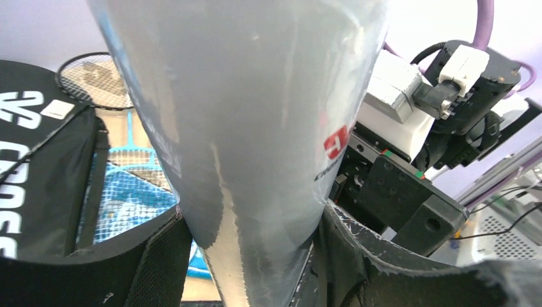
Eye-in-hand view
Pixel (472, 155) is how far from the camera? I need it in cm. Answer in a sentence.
Pixel (472, 155) is at a depth of 26.3 cm.

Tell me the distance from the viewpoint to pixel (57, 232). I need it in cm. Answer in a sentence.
Pixel (57, 232) has a depth from the camera of 38.8 cm.

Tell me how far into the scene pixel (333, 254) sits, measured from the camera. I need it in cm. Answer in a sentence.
Measured from the camera, pixel (333, 254) is 11.1 cm away.

